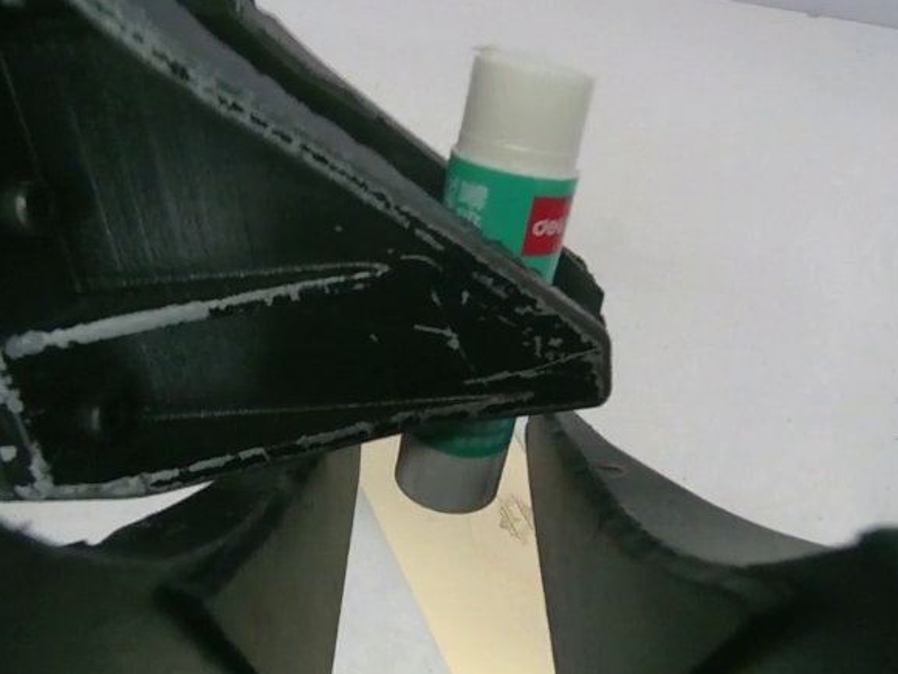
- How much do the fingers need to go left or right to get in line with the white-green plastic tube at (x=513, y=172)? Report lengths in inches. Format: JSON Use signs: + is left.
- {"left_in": -0.4}
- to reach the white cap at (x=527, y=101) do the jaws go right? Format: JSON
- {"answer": true}
